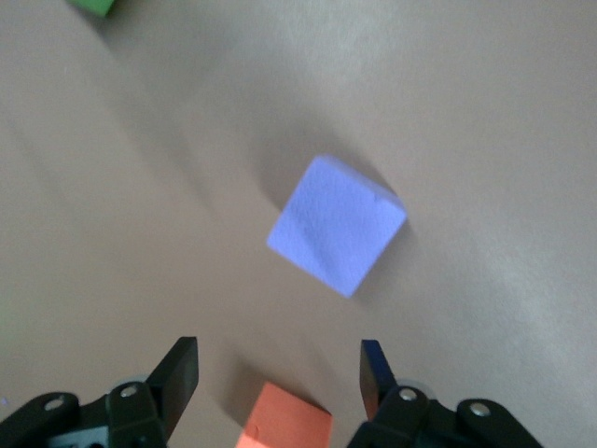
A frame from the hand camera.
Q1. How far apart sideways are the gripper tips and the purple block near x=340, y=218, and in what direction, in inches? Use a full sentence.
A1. The arm's lateral step to align the jaws with the purple block near x=340, y=218 is 1.3 in to the right.

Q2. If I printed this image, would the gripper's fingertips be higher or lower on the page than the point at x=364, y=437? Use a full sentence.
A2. The gripper's fingertips are higher in the image.

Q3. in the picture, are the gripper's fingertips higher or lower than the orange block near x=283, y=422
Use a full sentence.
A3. The gripper's fingertips are higher in the picture.

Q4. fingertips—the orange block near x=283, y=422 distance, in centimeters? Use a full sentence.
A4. Right now, the orange block near x=283, y=422 is 15.1 cm from the gripper tips.

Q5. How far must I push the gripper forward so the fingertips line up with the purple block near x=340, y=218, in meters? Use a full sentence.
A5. Looking down the gripper's axis, the fingertips are behind the purple block near x=340, y=218 by 0.042 m.

